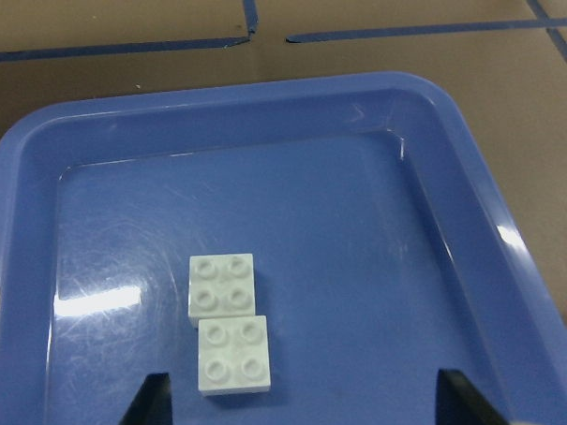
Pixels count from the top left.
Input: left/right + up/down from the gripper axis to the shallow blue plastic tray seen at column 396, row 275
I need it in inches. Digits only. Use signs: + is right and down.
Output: 2.3, -0.8
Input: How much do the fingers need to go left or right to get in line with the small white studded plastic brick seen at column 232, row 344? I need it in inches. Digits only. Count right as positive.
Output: -1.1
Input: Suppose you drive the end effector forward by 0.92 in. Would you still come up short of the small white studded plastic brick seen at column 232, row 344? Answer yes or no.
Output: Yes.
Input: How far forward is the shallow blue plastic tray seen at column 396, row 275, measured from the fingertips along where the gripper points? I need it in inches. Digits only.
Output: 3.3
